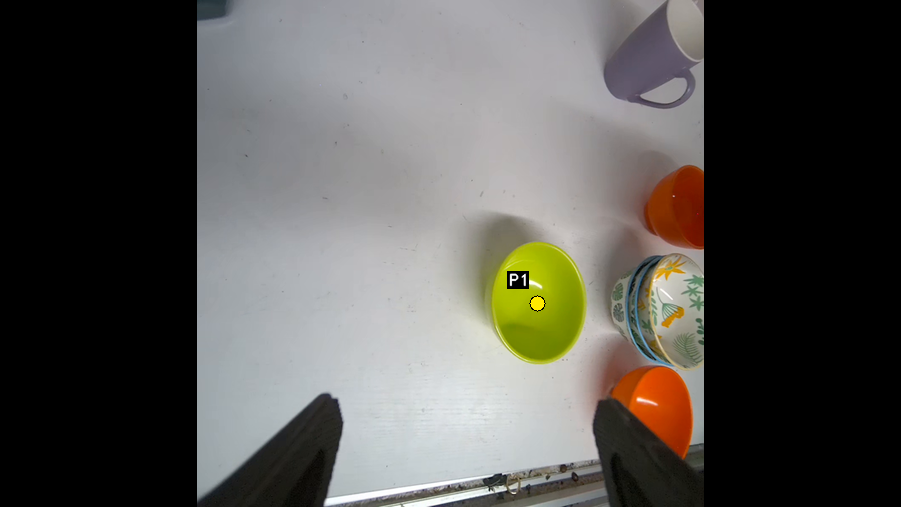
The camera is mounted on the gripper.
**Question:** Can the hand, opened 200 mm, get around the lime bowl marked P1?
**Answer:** Yes

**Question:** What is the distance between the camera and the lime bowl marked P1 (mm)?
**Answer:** Approximately 325 mm

